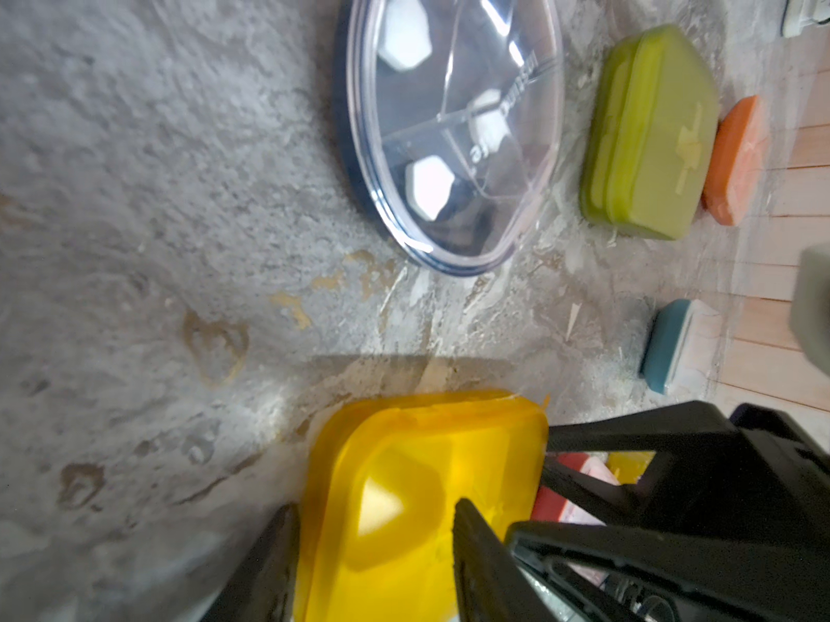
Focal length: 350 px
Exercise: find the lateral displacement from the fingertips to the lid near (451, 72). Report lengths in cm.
1.8 cm to the right
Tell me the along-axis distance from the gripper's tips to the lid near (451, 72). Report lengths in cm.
approx. 3.8 cm
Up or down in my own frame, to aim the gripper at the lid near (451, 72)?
up
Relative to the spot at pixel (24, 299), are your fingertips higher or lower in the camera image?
lower
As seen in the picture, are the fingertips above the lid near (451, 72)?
no
